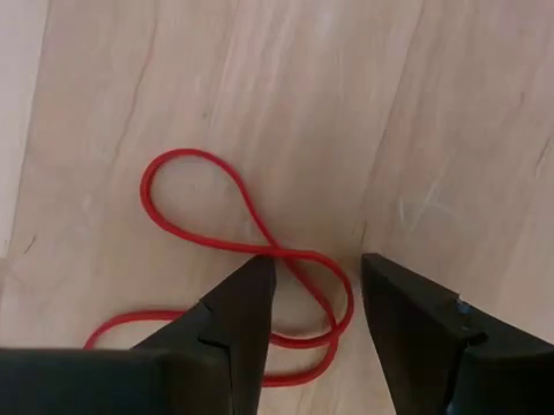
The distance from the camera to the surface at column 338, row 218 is 0.102 meters.
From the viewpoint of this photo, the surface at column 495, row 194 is 0.101 meters away.
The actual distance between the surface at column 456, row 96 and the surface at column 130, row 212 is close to 0.091 meters.
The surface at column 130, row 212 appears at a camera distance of 0.100 meters.
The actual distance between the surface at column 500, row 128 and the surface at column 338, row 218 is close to 0.049 meters.
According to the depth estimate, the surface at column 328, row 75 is 0.096 meters from the camera.
